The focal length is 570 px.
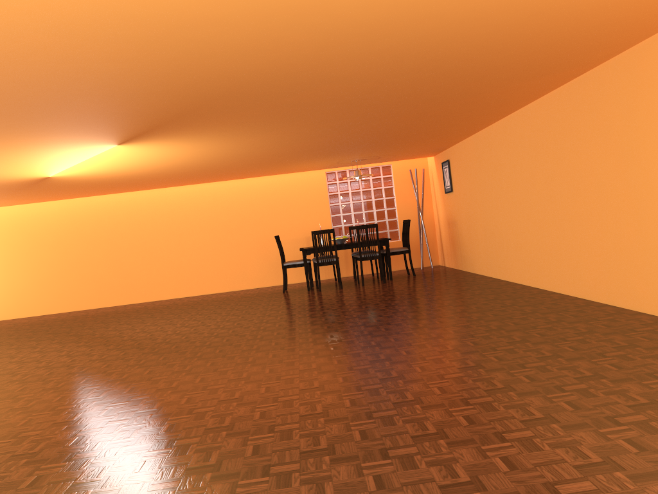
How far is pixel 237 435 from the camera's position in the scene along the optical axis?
239 centimetres

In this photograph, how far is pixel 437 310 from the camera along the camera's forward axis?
4.91 metres

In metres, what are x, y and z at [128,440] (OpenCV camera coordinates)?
(-0.88, 0.85, 2.49)

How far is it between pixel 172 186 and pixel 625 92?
6.39 metres

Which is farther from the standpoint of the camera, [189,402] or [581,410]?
[189,402]

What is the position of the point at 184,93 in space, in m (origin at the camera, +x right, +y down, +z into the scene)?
(-0.86, -0.91, 3.39)

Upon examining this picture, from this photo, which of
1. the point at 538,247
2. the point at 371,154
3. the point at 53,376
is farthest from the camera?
the point at 371,154

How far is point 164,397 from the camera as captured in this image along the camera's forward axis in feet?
10.3

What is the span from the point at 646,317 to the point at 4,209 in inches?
349

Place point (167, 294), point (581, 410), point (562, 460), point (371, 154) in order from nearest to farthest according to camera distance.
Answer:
point (562, 460), point (581, 410), point (371, 154), point (167, 294)

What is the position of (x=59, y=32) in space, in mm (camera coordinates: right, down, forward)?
(-1069, -850, 2260)

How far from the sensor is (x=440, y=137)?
22.1 feet

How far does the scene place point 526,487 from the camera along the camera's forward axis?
1657 millimetres

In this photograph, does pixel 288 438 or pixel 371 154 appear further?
pixel 371 154

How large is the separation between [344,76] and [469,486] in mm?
2496

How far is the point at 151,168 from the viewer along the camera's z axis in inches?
250

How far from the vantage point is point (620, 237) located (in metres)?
3.97

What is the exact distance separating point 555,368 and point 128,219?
24.9 ft

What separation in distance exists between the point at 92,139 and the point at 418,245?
233 inches

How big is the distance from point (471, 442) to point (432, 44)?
6.64ft

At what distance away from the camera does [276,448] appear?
220 cm

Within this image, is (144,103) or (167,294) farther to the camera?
(167,294)

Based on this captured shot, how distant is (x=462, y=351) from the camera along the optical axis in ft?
11.0
